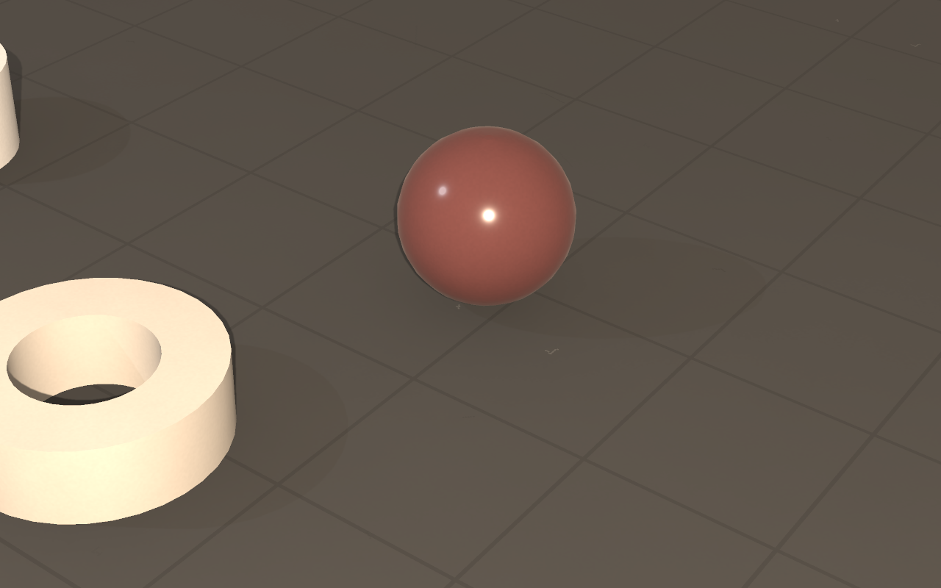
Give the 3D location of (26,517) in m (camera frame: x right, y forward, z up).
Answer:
(-0.090, 0.329, -0.045)

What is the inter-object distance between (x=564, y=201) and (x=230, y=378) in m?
0.089

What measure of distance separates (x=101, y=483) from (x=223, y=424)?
0.031m

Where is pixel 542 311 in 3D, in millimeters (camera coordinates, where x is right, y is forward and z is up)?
(18, 395, -4)

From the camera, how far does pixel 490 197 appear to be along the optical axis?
1.208ft

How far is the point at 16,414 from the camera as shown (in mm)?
327

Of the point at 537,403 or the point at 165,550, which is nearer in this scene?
the point at 165,550

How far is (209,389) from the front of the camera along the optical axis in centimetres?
33.6

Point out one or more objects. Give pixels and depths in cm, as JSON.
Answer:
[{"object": "ball", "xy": [486, 216], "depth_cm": 36.8}]

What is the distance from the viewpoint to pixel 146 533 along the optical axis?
0.327m

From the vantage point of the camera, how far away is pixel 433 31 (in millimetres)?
523

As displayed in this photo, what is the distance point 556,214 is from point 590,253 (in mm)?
44

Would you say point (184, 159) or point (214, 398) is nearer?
point (214, 398)

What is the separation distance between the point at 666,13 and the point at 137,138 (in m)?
0.184

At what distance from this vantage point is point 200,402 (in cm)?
33.2

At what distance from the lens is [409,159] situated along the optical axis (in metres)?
0.454

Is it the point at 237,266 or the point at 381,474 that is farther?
the point at 237,266

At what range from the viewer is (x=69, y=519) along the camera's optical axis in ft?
1.076
